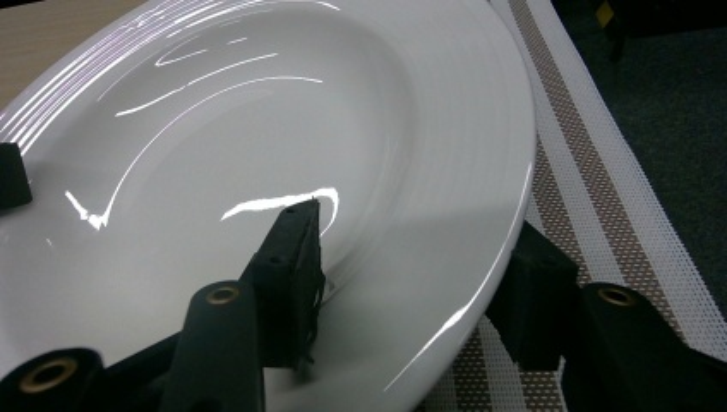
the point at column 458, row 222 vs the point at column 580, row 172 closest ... the point at column 458, row 222
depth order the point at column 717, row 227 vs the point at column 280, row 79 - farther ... the point at column 717, row 227
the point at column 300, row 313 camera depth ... 0.071 metres
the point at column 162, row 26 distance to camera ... 0.174 metres
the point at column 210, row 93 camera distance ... 0.178 metres
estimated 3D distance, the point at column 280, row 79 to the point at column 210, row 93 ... 0.037 metres
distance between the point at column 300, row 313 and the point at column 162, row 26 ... 0.169 metres
